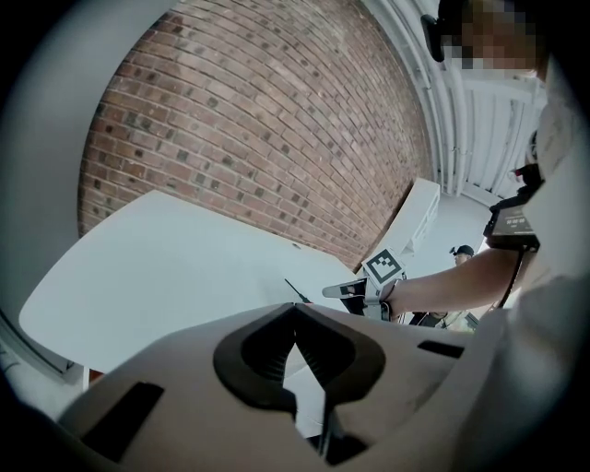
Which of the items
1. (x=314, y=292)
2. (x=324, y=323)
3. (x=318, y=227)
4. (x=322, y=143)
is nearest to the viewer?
(x=324, y=323)

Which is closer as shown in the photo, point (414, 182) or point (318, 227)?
point (318, 227)

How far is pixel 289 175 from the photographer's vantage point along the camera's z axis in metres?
0.668

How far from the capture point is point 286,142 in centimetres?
57.6

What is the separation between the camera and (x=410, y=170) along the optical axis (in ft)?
3.824

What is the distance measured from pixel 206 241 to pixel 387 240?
1569 millimetres

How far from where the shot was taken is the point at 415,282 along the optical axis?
21.1 cm

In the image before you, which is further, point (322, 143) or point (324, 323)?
point (322, 143)

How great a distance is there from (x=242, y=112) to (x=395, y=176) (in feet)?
4.322

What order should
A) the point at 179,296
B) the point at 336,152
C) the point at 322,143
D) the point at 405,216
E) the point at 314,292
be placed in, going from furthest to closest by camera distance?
1. the point at 405,216
2. the point at 336,152
3. the point at 322,143
4. the point at 314,292
5. the point at 179,296

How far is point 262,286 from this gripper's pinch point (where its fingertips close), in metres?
0.272

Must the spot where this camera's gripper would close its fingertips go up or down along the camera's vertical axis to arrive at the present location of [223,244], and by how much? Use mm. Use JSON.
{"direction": "up", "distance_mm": 26}

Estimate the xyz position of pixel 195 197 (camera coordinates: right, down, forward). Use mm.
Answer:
(-426, -167, 517)

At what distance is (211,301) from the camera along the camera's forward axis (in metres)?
0.226

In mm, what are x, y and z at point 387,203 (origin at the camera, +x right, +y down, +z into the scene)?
(927, -329, 1214)

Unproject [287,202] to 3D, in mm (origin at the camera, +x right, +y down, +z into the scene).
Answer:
(-39, -184, 737)

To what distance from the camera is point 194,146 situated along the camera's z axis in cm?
42.0

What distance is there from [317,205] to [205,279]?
2.380ft

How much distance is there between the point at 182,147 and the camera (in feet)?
1.314

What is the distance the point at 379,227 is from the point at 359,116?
107.2 cm

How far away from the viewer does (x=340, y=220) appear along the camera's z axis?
1005mm

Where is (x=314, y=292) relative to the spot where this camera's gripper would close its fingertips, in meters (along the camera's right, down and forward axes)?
(0.063, 0.144, 0.352)

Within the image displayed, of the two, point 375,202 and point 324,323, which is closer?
point 324,323

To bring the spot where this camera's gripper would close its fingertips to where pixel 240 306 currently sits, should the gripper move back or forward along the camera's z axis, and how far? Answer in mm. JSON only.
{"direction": "forward", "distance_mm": 147}

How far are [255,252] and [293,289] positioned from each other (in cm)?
19.5

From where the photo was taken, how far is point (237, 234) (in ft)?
1.740

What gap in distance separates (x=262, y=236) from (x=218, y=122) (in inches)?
20.99
